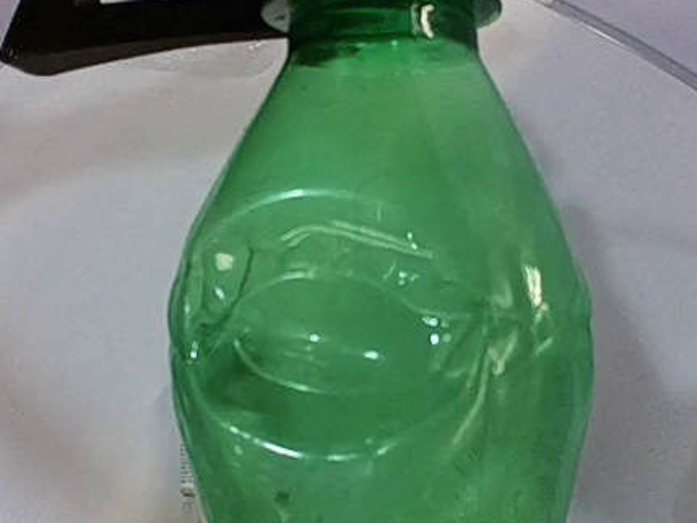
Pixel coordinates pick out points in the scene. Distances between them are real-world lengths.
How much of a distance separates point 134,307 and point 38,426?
114mm

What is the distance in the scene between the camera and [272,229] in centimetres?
5.7

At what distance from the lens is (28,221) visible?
415 mm

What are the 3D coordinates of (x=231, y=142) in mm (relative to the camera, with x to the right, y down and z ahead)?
(-96, -98, 441)

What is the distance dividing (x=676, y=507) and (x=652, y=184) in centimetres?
26.6

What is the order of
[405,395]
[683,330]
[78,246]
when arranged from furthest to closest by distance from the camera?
[78,246], [683,330], [405,395]

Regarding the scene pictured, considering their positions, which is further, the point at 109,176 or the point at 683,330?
the point at 109,176

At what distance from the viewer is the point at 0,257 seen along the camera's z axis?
0.402 metres

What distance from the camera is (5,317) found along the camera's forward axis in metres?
0.380

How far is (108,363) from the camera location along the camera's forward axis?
0.365 m

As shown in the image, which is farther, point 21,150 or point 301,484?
point 21,150

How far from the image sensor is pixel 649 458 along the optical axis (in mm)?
329

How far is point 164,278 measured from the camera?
15.40 inches

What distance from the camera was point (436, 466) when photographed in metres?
0.051

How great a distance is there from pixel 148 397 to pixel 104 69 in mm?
325

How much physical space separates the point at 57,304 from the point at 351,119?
0.398 m

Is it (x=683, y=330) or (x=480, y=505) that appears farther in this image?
(x=683, y=330)

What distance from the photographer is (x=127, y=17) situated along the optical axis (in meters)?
0.098

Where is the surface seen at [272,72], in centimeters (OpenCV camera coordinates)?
(-6.9, -16.9, 47.3)

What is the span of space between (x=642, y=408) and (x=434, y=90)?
36.8 cm

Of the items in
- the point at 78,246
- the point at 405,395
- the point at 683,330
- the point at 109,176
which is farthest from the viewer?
the point at 109,176

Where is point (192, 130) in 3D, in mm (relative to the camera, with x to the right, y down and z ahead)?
(-132, -111, 448)
